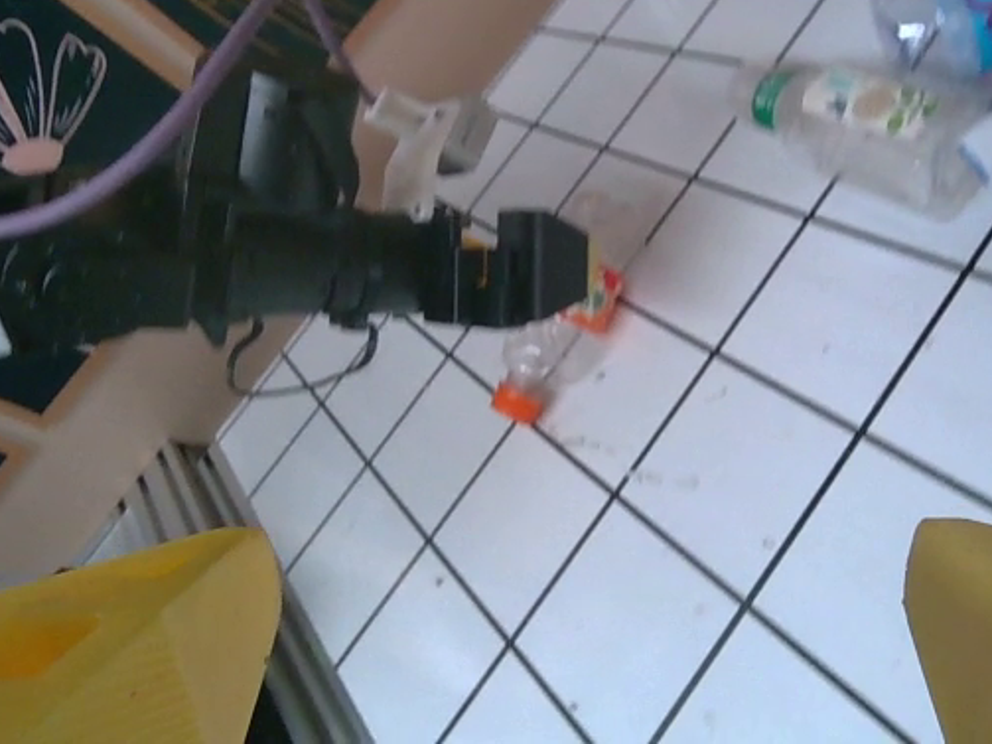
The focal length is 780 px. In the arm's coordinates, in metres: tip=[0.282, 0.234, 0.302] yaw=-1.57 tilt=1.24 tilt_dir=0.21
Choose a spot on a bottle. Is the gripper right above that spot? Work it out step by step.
Bottle: at (874, 131)
Where the gripper would land: below the image
Offset right in the image ≈ 0.044 m
Offset up in the image ≈ 0.285 m
Image right, in the arm's axes = (cos(yaw), sin(yaw)) = (cos(-1.57), sin(-1.57)) = (0.001, -1.000)
Image up, in the arm's axes = (-sin(yaw), cos(yaw)) = (1.000, 0.001)
Move = offset right × image right + offset up × image up = 0.044 × (0.001, -1.000) + 0.285 × (1.000, 0.001) = (0.285, -0.044) m
New position = tip + move = (0.282, 0.234) + (0.285, -0.044) = (0.567, 0.190) m
Distance to move = √(0.285² + (-0.044)²) = 0.288 m
Lined up (within 0.02 m)? 0.288 ≥ 0.02, so no
